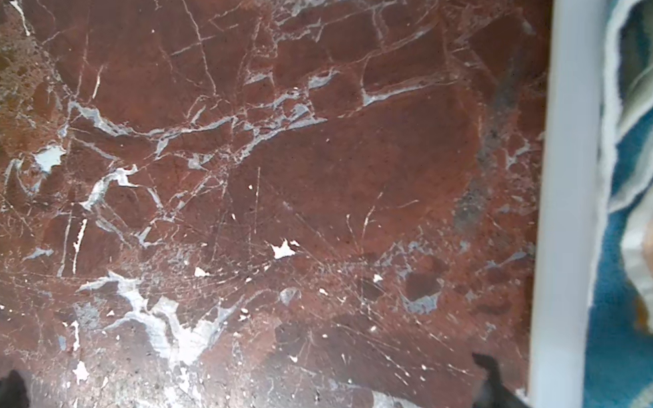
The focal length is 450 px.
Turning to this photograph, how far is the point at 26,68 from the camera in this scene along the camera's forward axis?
10.02 inches

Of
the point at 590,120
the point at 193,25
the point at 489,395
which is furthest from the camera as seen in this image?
the point at 193,25

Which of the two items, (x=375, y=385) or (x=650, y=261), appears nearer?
(x=650, y=261)

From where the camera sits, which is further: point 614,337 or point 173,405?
point 173,405

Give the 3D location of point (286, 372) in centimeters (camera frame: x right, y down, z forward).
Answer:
(-2.5, 8.5, 26.0)

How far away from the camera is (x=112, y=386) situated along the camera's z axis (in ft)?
0.863

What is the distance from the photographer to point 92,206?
0.846 ft

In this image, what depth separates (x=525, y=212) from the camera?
253mm

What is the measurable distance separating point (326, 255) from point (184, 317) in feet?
0.293

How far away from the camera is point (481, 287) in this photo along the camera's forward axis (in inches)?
10.06

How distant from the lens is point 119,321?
0.261 metres

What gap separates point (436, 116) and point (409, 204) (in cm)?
4.6

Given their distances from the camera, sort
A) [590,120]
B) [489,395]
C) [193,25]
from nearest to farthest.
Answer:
[489,395] → [590,120] → [193,25]

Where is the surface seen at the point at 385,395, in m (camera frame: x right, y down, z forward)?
(0.027, 0.092, 0.259)

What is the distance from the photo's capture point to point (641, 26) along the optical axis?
0.159 metres

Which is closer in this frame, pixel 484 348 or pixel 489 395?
pixel 489 395

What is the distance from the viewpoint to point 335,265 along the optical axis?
257 mm

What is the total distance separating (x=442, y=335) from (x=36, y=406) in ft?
0.793

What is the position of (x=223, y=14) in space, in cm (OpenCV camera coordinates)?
(-6.2, -10.5, 25.0)

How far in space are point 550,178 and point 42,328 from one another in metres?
0.278

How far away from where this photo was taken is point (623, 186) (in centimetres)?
16.8

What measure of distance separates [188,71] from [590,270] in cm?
20.8

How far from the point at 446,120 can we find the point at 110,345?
22.7 cm
